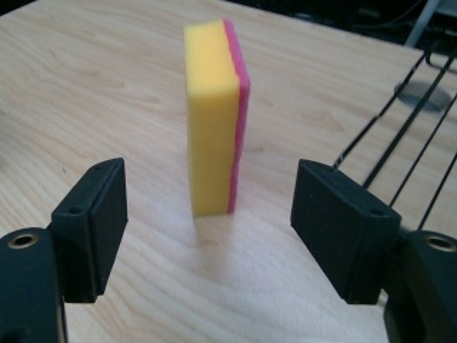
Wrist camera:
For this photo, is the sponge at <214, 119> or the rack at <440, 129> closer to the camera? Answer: It's the sponge.
